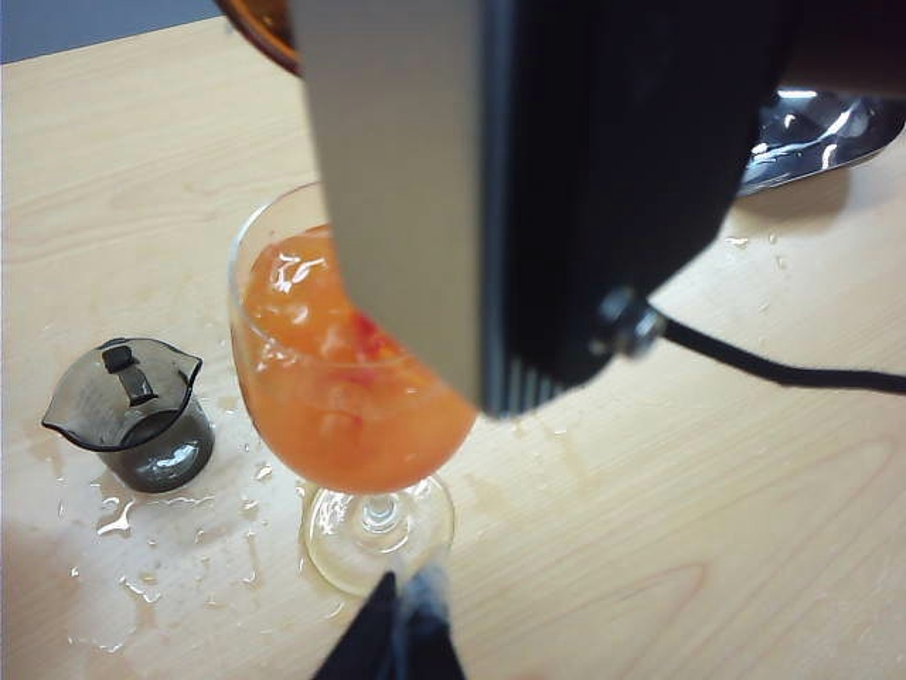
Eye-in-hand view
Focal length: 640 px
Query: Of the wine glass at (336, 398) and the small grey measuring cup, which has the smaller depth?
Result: the wine glass
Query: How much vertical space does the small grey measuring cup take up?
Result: 6.2 cm
